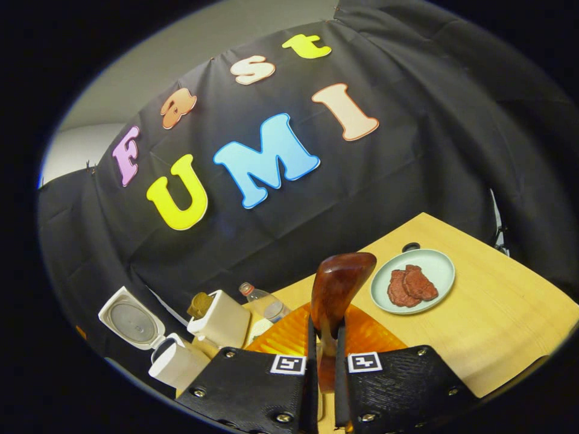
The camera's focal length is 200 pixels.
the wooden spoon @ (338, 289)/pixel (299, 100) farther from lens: pixel (299, 100)
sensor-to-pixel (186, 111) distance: 28 inches
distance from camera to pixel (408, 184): 26 inches
